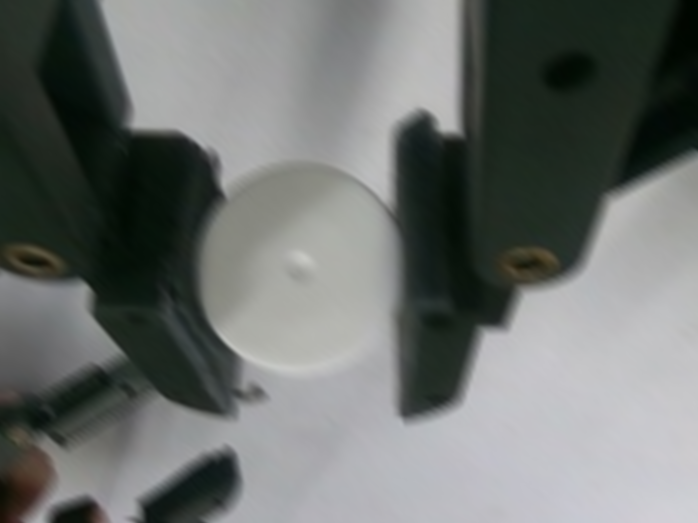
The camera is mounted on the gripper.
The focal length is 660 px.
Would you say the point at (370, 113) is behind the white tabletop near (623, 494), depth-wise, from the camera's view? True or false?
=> false
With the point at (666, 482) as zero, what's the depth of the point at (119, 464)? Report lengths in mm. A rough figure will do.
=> approximately 76 millimeters
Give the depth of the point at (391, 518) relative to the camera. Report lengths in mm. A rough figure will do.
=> approximately 322 millimeters
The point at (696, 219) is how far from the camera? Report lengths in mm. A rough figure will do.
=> approximately 206 millimeters
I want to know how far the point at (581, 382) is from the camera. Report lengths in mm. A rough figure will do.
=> approximately 250 millimeters
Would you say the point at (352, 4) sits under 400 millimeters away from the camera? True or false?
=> true
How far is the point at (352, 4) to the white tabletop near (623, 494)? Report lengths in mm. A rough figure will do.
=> approximately 229 millimeters
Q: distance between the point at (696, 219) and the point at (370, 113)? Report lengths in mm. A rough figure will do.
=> approximately 109 millimeters
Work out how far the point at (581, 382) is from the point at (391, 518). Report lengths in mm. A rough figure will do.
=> approximately 129 millimeters
